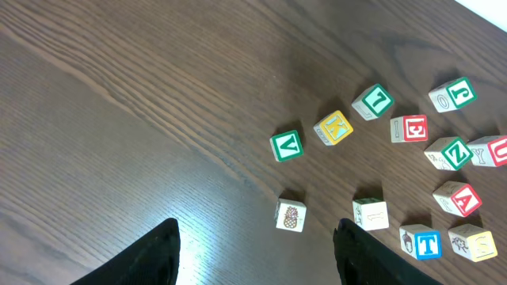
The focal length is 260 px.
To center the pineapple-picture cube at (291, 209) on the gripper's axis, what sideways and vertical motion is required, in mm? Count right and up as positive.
41, -124
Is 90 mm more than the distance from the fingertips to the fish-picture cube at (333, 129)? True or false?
False.
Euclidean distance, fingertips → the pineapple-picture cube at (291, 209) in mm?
206
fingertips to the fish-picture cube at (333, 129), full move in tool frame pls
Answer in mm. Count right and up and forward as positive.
91, -45, 203
